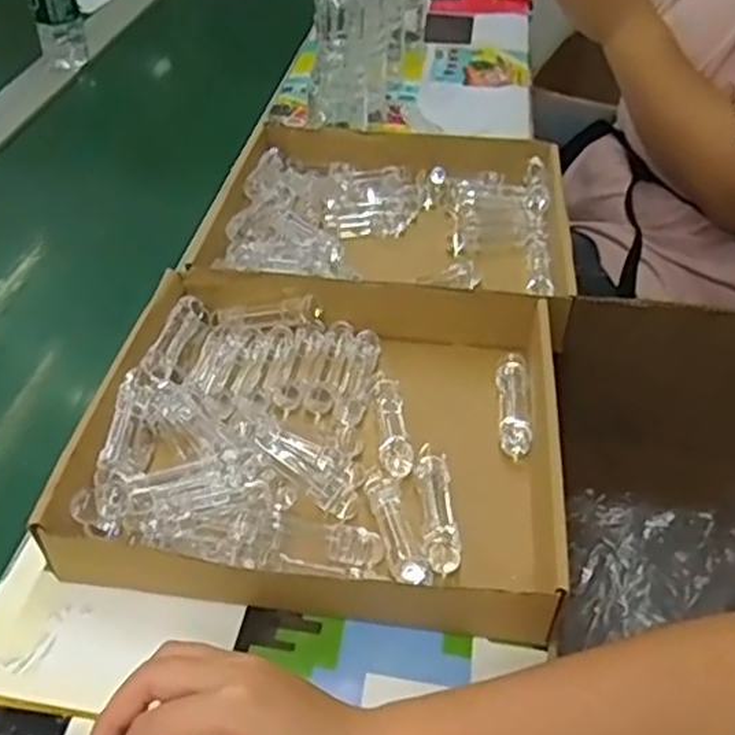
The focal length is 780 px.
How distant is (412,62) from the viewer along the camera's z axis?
112.2 centimetres

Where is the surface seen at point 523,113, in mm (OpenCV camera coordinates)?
(205, -337, 1041)

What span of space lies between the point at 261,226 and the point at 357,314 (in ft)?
0.565

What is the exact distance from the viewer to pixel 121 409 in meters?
0.529

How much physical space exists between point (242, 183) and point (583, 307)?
404 millimetres

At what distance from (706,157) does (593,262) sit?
0.602ft

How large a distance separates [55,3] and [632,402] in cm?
95.6

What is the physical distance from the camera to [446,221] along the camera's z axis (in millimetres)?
797

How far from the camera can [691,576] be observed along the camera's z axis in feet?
2.836

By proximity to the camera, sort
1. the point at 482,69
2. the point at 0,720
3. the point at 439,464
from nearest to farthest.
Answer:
the point at 0,720 → the point at 439,464 → the point at 482,69

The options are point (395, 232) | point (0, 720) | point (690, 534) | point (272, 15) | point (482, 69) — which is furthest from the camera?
point (272, 15)

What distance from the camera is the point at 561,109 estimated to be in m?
1.297

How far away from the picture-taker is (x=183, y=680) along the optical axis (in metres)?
0.348

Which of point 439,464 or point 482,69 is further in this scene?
point 482,69

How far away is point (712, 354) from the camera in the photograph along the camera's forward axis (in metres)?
0.879

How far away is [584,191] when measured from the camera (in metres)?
1.000

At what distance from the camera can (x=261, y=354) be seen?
62.2 centimetres

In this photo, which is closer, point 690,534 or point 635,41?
point 635,41

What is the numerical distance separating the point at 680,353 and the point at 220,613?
0.640 meters

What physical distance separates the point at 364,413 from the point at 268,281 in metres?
0.148

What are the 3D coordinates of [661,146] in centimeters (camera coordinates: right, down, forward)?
(30.6, -23.1, 82.7)

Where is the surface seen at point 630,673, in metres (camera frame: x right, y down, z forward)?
(0.129, 0.151, 0.389)
